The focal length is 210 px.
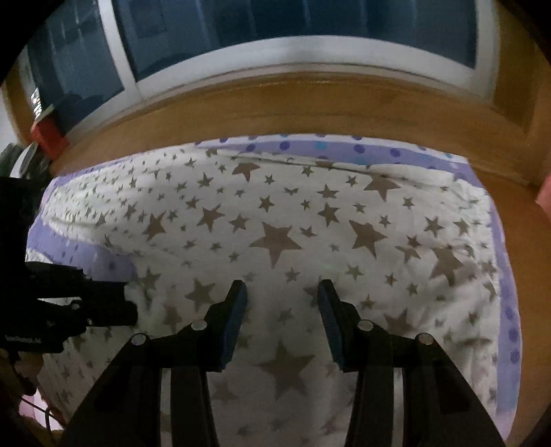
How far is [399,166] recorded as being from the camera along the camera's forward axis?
170 millimetres

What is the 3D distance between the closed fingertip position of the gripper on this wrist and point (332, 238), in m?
0.050

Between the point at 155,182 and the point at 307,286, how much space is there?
8.32 inches

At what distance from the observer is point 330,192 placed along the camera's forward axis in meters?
0.167

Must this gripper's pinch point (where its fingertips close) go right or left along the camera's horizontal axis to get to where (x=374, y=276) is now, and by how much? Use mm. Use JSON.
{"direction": "right", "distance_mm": 60}

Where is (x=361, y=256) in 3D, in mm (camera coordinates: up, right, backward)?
(-16, 55, -129)

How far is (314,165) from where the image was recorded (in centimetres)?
18.9

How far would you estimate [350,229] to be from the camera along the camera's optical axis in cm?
14.3

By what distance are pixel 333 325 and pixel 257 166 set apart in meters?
0.163

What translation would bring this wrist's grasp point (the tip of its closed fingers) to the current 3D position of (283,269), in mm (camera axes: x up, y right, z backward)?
(12, 4, -5)

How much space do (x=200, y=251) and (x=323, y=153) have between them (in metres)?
0.148

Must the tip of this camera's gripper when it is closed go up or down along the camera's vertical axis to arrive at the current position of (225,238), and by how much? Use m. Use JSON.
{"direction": "up", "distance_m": 0.031}

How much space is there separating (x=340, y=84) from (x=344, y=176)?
9.2 centimetres

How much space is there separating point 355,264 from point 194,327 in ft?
0.327

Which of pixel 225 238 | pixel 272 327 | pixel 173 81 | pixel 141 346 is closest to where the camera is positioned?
pixel 141 346

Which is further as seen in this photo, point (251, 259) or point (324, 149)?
point (324, 149)

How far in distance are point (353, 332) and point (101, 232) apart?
0.273m

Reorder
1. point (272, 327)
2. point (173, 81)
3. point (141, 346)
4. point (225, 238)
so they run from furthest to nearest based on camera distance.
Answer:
point (173, 81) > point (225, 238) > point (272, 327) > point (141, 346)

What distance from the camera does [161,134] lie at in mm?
245

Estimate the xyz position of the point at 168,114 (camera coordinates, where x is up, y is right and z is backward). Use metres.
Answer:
(0.150, -0.139, -0.217)

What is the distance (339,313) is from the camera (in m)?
0.088

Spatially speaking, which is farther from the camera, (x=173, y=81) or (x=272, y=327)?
(x=173, y=81)

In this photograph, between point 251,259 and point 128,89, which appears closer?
point 251,259

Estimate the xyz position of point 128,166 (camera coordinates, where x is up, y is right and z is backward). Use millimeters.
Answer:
(106, -240, -271)

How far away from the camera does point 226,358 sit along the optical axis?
2.83 inches

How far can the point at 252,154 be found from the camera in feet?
0.707

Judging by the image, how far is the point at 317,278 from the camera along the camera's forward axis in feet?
0.417
